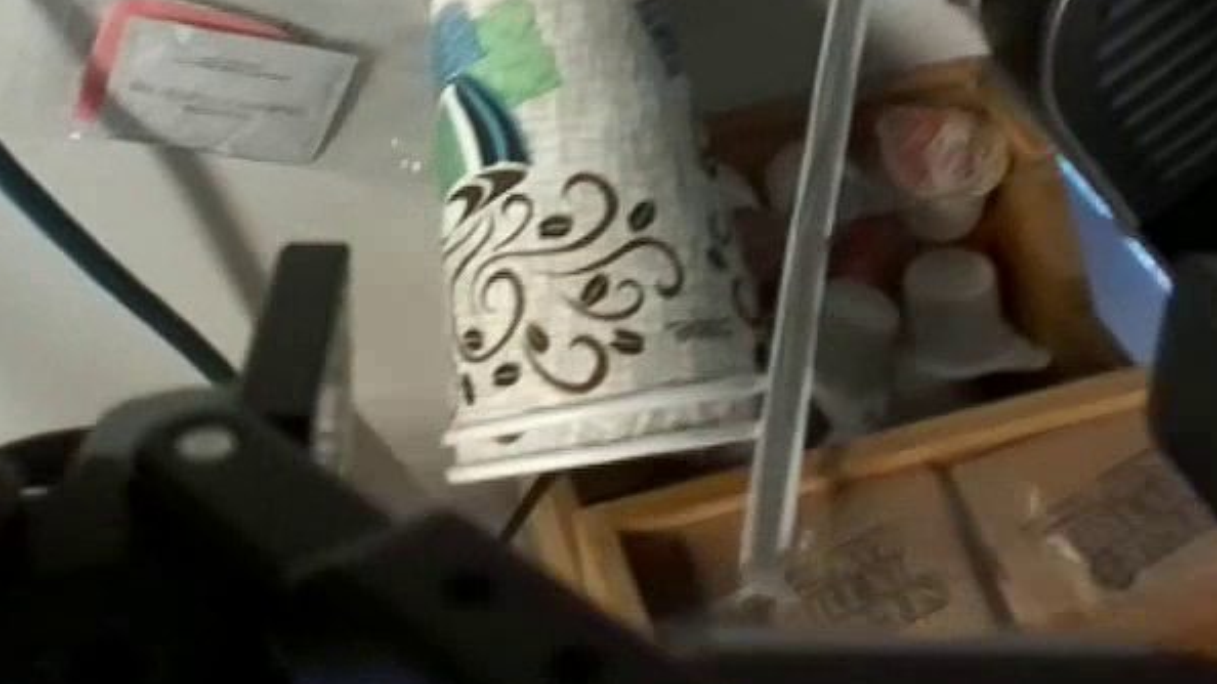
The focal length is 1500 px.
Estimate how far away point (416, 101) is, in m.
0.44
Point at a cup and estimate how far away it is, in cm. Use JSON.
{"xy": [589, 252], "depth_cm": 34.7}
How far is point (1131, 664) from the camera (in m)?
0.10
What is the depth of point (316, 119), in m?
0.43
